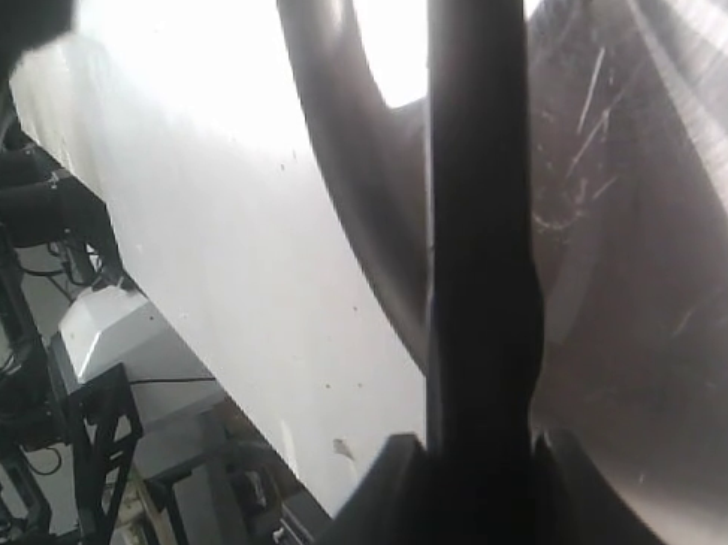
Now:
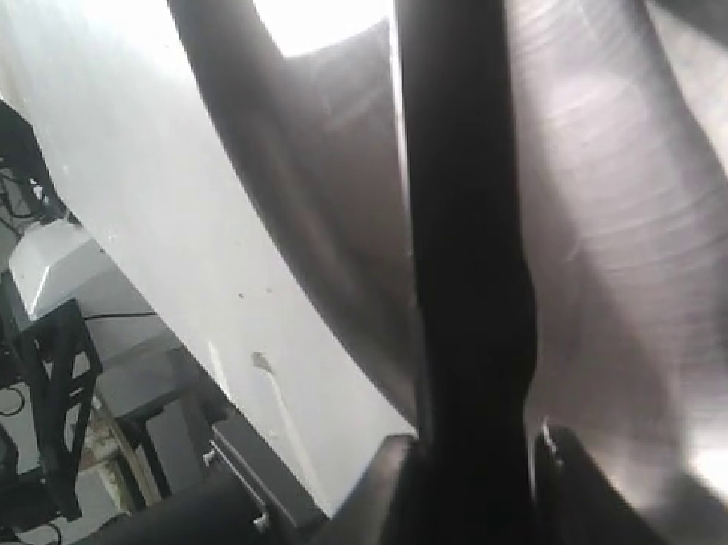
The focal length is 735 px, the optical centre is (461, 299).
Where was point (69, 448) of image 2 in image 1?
[105, 511]
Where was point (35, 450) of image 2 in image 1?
[73, 512]
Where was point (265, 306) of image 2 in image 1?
[353, 398]
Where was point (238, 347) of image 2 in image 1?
[318, 432]
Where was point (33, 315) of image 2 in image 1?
[82, 379]
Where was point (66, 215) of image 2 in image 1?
[119, 282]
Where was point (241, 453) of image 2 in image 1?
[310, 531]
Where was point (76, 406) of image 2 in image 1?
[116, 470]
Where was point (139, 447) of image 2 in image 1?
[164, 510]
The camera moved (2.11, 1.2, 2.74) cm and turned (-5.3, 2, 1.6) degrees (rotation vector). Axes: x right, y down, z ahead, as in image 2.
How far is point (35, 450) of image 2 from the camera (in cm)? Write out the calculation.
Match in image 1: (73, 512)
Lens distortion: small
Corrected for the turn = (73, 512) rotated by (5.3, -2, -1.6) degrees = (54, 454)
Shift in x = 54 - 35 = 19 px
Pixels from centre = 54 - 461 = -407 px
Depth = (focal length · move right - pixels from centre · move ahead) / shift = (735 · 2.11 - (-407) · 2.74) / 19 = (1550.85 - (-1115.18)) / 19 = 2666.03 / 19 = 140.3 cm
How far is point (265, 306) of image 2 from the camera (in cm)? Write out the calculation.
Match in image 1: (353, 398)
Lens distortion: small
Corrected for the turn = (353, 398) rotated by (5.3, -2, -1.6) degrees = (330, 333)
Shift in x = 330 - 265 = 65 px
Pixels from centre = 330 - 461 = -131 px
Depth = (focal length · move right - pixels from centre · move ahead) / shift = (735 · 2.11 - (-131) · 2.74) / 65 = (1550.85 - (-358.94)) / 65 = 1909.79 / 65 = 29.4 cm
